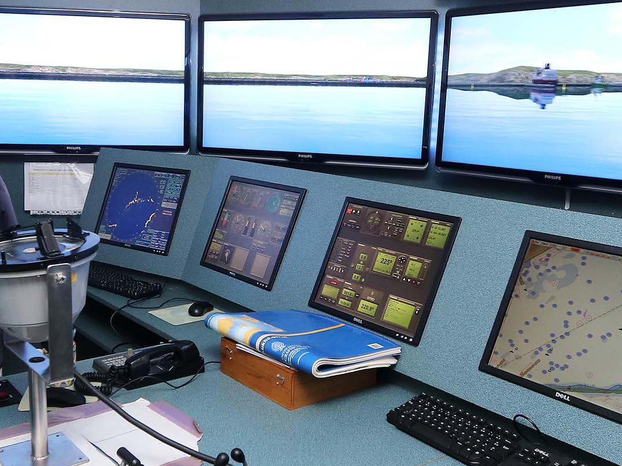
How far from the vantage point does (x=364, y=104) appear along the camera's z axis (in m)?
3.30

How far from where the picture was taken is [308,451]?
5.20ft

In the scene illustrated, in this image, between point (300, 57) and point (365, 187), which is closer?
point (365, 187)

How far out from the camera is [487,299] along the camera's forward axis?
5.80 ft

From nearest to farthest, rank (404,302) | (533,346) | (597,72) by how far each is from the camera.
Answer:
(533,346) < (404,302) < (597,72)

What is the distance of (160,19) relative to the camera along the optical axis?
3687mm

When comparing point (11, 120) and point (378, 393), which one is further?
point (11, 120)

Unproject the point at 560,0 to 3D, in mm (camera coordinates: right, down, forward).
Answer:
(848, -783, 2682)

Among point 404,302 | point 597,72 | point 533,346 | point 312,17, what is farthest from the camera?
point 312,17

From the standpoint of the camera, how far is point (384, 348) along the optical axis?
6.07 feet

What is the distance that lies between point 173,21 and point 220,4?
0.86 feet

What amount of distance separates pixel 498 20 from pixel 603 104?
55cm

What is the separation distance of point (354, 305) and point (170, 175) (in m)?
1.29

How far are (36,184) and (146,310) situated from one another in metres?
1.46

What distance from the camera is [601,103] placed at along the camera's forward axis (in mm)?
2561

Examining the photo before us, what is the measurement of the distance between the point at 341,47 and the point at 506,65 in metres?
0.78

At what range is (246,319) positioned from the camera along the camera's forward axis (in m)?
1.98

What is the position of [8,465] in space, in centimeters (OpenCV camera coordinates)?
(-60, 46, 146)

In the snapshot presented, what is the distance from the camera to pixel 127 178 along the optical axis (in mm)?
3235

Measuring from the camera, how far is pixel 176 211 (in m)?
2.95

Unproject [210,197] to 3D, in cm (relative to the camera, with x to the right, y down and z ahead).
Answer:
(-37, -12, 284)

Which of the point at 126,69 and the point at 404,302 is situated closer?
the point at 404,302

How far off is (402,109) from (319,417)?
178 centimetres
